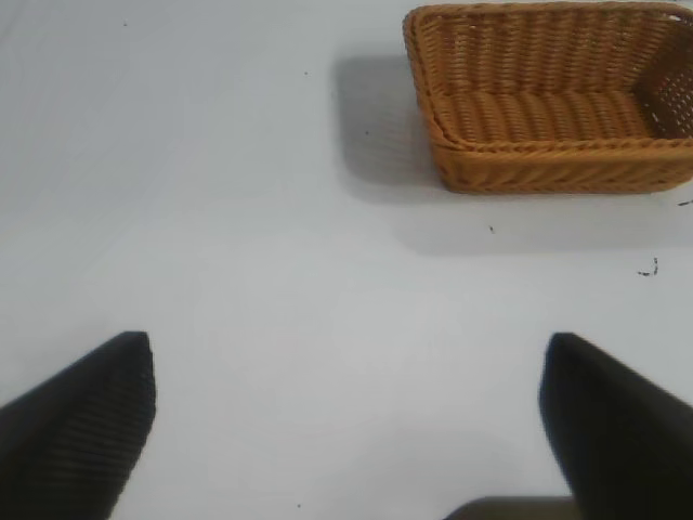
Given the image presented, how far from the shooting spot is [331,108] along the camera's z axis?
49.0 centimetres

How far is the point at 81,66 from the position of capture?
0.50 m

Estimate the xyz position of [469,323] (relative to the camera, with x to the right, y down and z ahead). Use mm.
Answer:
(77, 52, 373)

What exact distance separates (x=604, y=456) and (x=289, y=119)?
1.364ft

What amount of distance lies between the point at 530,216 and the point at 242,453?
26.7cm

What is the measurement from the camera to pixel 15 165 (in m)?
0.43

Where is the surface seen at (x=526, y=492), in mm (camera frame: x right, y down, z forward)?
(96, 137, 313)

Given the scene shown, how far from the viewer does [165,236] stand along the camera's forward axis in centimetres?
39.8

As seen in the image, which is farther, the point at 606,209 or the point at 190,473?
the point at 606,209

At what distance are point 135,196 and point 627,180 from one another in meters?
0.37

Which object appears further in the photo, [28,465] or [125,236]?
[125,236]

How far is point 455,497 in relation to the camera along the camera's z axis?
1.014ft

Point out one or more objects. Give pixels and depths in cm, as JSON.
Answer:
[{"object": "basket", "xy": [563, 163], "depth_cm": 38.5}]

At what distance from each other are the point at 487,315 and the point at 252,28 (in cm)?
35.8

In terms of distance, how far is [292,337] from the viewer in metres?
0.36

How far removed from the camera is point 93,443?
98 millimetres

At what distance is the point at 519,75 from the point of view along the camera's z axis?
49.7 centimetres

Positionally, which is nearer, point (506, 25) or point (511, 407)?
point (511, 407)
